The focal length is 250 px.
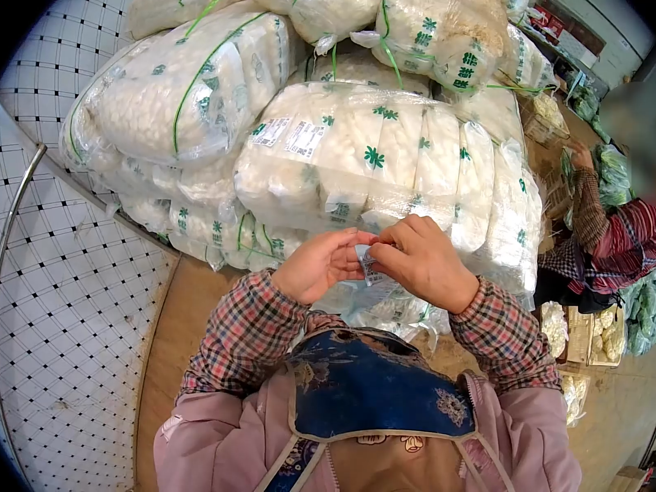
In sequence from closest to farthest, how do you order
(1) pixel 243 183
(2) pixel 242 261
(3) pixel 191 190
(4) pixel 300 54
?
(1) pixel 243 183 < (3) pixel 191 190 < (4) pixel 300 54 < (2) pixel 242 261

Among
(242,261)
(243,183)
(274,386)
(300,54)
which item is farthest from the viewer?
(242,261)

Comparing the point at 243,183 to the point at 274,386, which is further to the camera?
the point at 243,183

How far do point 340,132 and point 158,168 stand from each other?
362 mm

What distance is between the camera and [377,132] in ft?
1.245

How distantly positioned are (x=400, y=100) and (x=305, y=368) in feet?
1.473

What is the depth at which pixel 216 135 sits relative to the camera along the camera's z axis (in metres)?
0.337

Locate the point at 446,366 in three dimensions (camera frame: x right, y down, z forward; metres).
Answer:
(0.623, 0.633, 1.116)

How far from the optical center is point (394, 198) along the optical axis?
1.150 ft

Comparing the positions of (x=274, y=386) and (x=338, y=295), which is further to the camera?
(x=338, y=295)

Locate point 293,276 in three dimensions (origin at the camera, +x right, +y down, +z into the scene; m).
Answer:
(-0.034, 0.030, 0.247)

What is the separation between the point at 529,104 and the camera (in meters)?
1.501

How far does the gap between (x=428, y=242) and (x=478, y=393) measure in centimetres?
18.5

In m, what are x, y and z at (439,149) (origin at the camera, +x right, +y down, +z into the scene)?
(0.181, -0.162, 0.365)

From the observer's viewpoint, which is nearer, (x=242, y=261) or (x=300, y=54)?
(x=300, y=54)

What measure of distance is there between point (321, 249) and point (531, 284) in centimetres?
40.2

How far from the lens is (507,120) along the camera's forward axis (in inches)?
17.88

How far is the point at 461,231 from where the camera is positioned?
0.337m

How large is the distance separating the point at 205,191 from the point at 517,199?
1.817 feet

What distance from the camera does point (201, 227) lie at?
583 mm

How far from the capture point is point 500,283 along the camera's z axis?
403 millimetres

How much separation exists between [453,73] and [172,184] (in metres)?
0.573

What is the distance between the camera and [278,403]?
0.206 meters
